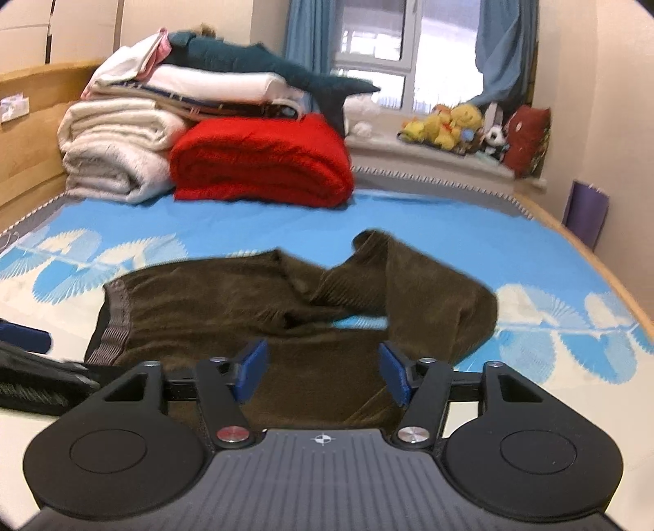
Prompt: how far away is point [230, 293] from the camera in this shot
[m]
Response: 0.549 m

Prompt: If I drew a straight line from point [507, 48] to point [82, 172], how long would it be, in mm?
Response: 2285 mm

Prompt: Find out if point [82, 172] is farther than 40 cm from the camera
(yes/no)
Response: yes

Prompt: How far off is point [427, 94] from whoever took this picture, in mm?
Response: 1824 mm

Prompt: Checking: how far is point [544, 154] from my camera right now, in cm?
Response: 112.2 cm

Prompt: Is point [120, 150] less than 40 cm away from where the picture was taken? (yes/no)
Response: no

